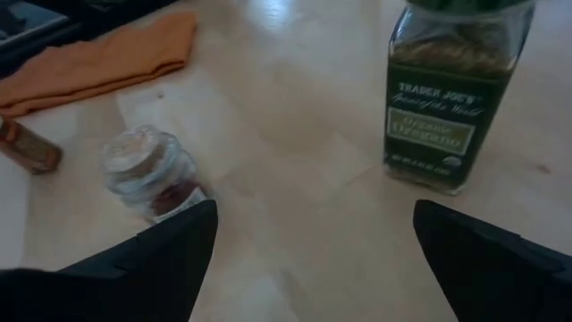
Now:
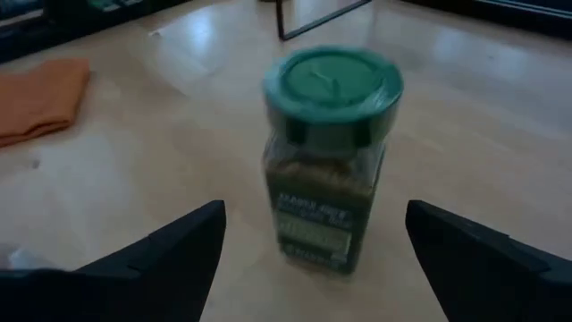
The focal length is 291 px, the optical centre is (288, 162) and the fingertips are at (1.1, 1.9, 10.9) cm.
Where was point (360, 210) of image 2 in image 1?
[494, 89]
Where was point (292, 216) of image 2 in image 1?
[408, 114]
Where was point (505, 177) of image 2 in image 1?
out of view
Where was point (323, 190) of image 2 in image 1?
[454, 69]
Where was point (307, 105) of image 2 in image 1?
out of view
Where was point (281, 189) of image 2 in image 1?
[403, 79]
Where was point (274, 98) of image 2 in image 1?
out of view
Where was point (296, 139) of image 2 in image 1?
[435, 5]
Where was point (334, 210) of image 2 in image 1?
[461, 96]
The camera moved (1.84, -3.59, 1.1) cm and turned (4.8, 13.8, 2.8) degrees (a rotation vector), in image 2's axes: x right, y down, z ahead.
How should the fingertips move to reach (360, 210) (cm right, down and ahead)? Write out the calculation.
Same point in image 1: (494, 89)
Lens distortion: small
Corrected for the turn = (494, 89) rotated by (-4.8, -13.8, -2.8) degrees = (398, 115)
Parallax in y = 115 - 210 = -95 px
Pixels from centre = 115 - 162 = -47 px
Depth = (focal length * move down - pixels from centre * move ahead) / parallax = (291 * (-3.59) - (-47) * 1.1) / (-95) = (-1044.69 - (-51.7)) / (-95) = -992.99 / (-95) = 10.5 cm
Right of the camera = (x - centre x) * depth / focal length = (360 - 288) * 10.5 / 291 = 2.6 cm
Down from the camera = (y - centre y) * depth / focal length = (210 - 162) * 10.5 / 291 = 1.7 cm
Offset = (right, down, depth) - fingertips = (2.6, 1.7, 10.5) - (1.1, 1.9, 10.9) = (1.5, -0.2, -0.4) cm
Would the fingertips close on that exact spot? yes
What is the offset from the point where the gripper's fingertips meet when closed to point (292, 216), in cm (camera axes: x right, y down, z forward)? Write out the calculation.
Same point in image 1: (408, 114)
Lens distortion: small
Corrected for the turn = (408, 114) rotated by (-4.8, -13.8, -2.8) degrees = (330, 137)
Parallax in y = 137 - 216 = -79 px
Pixels from centre = 137 - 162 = -25 px
Depth = (focal length * move down - pixels from centre * move ahead) / parallax = (291 * (-3.59) - (-25) * 1.1) / (-79) = (-1044.69 - (-27.5)) / (-79) = -1017.19 / (-79) = 12.9 cm
Right of the camera = (x - centre x) * depth / focal length = (292 - 288) * 12.9 / 291 = 0.2 cm
Down from the camera = (y - centre y) * depth / focal length = (216 - 162) * 12.9 / 291 = 2.4 cm
Offset = (right, down, depth) - fingertips = (0.2, 2.4, 12.9) - (1.1, 1.9, 10.9) = (-0.9, 0.5, 2.0) cm
Would the fingertips close on that exact spot? no
